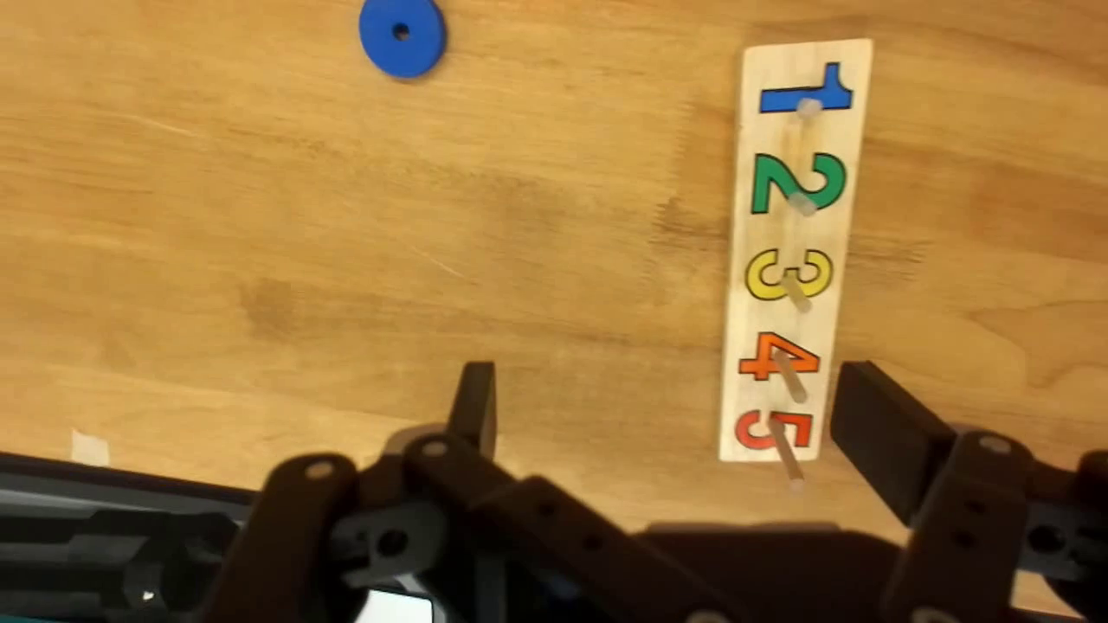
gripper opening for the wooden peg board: 0.054 metres
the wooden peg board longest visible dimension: 0.216 metres
